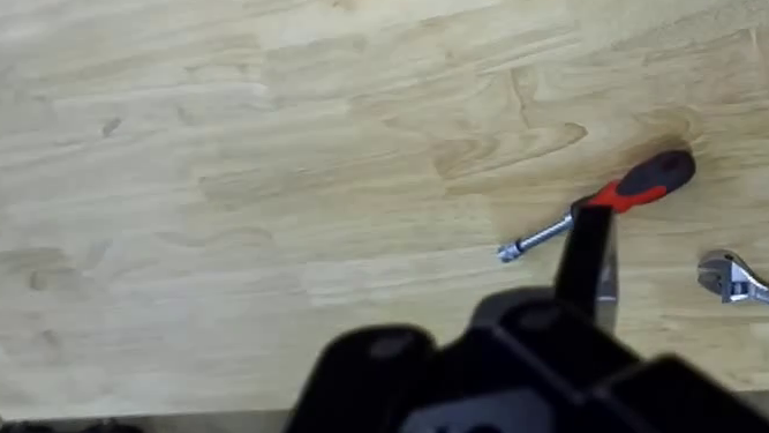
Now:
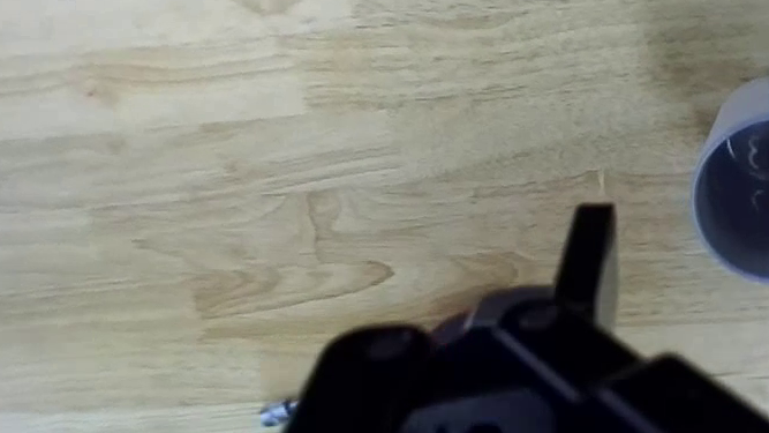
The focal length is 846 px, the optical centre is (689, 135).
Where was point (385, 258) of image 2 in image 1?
[579, 119]
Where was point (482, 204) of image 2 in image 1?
[653, 67]
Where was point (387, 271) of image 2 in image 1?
[582, 131]
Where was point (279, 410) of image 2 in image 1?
[512, 248]
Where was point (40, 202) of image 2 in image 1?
[312, 95]
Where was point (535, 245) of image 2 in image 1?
[701, 98]
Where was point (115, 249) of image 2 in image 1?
[372, 128]
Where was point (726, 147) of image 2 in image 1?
out of view
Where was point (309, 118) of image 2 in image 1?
[504, 6]
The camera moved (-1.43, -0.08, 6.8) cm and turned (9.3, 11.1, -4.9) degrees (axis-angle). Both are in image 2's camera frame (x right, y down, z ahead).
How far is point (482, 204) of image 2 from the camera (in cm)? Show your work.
Match in image 1: (653, 67)
Lens distortion: small
With the camera's turn undone = (653, 67) rotated by (-9.3, -11.1, 4.9) degrees = (485, 195)
Parallax in y = 195 - 204 = -9 px, too small to triangulate
Depth ≈ 54.4 cm
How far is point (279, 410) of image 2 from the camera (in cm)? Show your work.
Match in image 1: (512, 248)
Lens distortion: small
With the camera's turn undone = (512, 248) rotated by (-9.3, -11.1, 4.9) degrees = (305, 380)
Parallax in y = 380 - 410 = -30 px
Pixels from centre = 380 - 135 = 245 px
Depth = (focal length × move down - pixels from centre × move ahead) / parallax = (846 × (-0.08) - 245 × 6.8) / (-30) = (-67.68 - 1666) / (-30) = -1733.68 / (-30) = 57.8 cm
